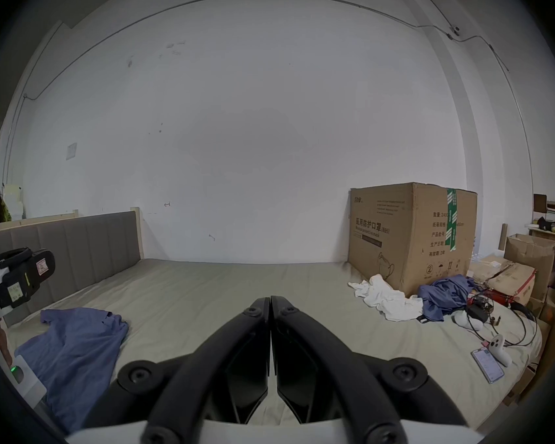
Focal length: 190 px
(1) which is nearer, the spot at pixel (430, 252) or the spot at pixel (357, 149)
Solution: The spot at pixel (430, 252)
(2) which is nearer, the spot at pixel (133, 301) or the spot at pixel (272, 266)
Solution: The spot at pixel (133, 301)
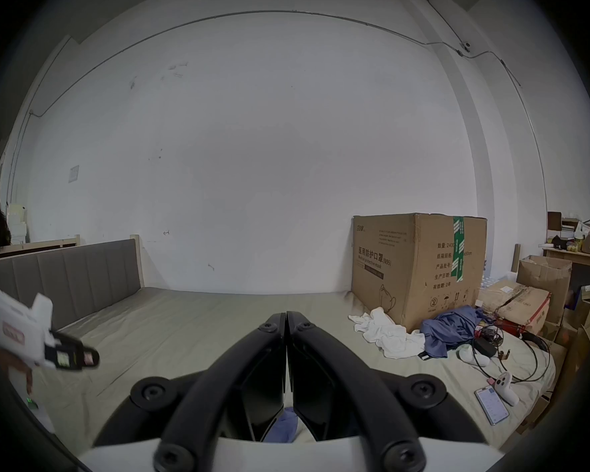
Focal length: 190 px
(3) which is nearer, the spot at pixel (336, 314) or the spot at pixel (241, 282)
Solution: The spot at pixel (336, 314)
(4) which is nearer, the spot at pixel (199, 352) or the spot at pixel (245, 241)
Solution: The spot at pixel (199, 352)
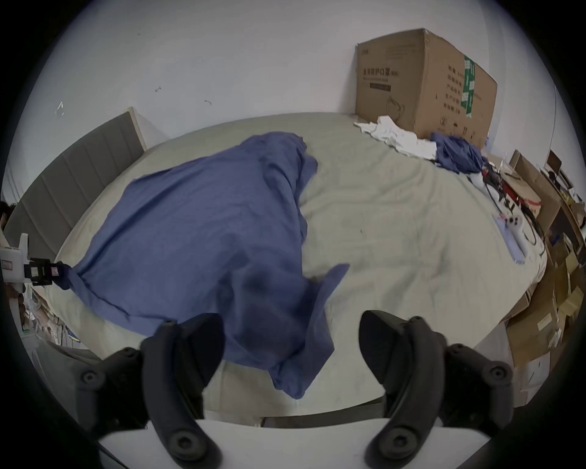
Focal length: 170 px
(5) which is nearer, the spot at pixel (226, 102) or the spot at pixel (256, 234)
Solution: The spot at pixel (256, 234)
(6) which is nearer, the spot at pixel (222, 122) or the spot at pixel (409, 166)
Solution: The spot at pixel (409, 166)
